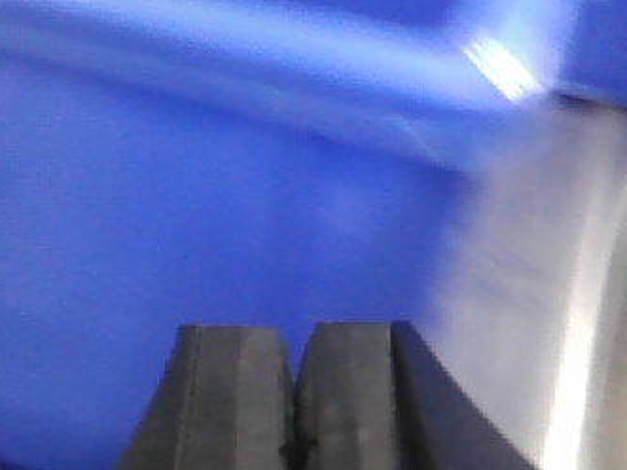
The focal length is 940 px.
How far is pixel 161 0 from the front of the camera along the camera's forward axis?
181 mm

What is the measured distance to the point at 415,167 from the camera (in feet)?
0.610

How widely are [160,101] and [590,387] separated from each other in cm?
21.9

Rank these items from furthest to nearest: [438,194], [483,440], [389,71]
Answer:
1. [438,194]
2. [389,71]
3. [483,440]

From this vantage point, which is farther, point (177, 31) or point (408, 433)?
point (177, 31)

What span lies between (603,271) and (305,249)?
0.242 meters

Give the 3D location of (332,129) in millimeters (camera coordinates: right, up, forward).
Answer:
(4, 20, 177)

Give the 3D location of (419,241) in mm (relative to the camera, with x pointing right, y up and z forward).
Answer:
(22, -1, 200)

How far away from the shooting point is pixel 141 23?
0.177m

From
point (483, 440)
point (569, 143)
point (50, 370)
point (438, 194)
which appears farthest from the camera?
point (569, 143)

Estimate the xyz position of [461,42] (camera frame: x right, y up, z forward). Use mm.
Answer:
(28, 37, 178)

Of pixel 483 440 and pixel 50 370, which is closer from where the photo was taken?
pixel 483 440

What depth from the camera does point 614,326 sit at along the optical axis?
1.247 ft

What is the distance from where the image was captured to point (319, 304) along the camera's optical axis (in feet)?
0.696

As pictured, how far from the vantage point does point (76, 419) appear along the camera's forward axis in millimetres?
257

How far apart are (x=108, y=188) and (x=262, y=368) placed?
0.398ft

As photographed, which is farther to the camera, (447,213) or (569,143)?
(569,143)

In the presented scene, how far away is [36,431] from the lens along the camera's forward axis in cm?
26.4

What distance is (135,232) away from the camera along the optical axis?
0.719 feet

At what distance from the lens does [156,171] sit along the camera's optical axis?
207mm

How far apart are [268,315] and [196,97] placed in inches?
2.30

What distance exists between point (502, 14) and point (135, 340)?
0.119 m

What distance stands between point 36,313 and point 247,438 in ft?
0.538
